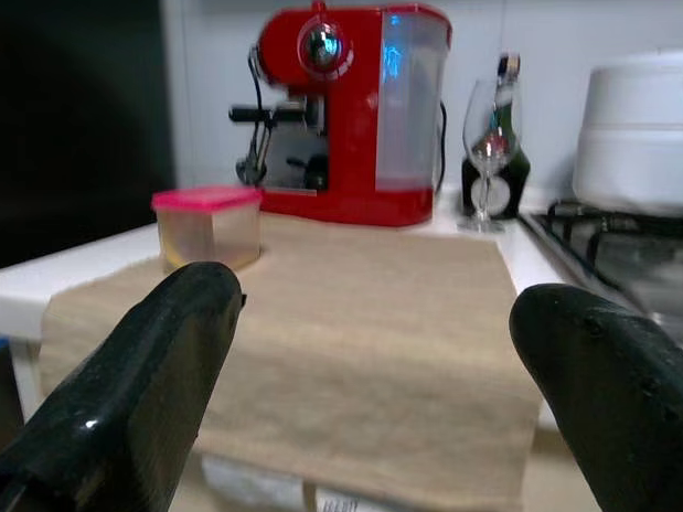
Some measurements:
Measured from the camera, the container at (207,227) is 35.2 centimetres away.
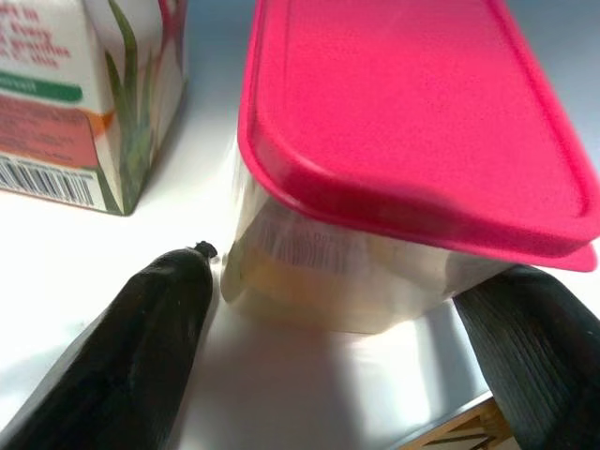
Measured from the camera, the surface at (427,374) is 10.4 centimetres away.
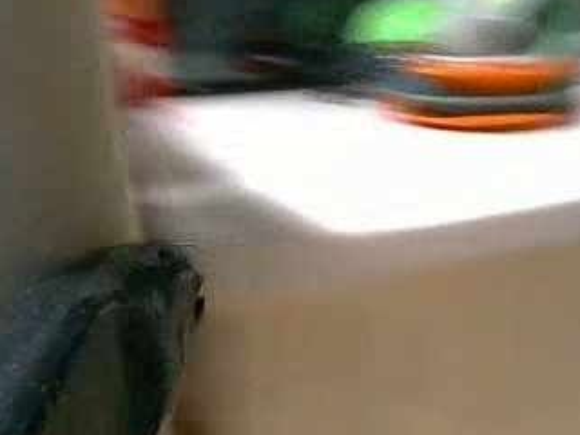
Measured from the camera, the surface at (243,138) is 71.6 centimetres away.
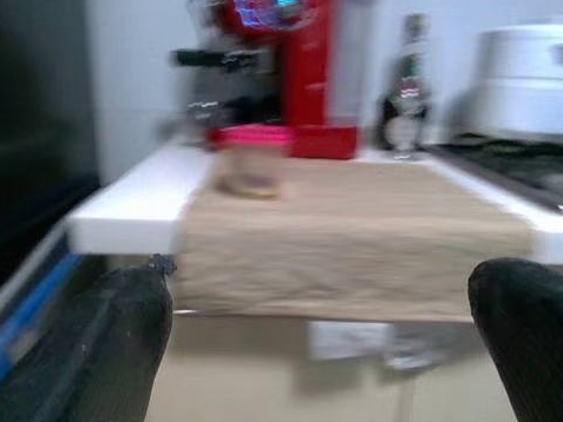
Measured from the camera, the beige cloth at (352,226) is 42.3 centimetres away.
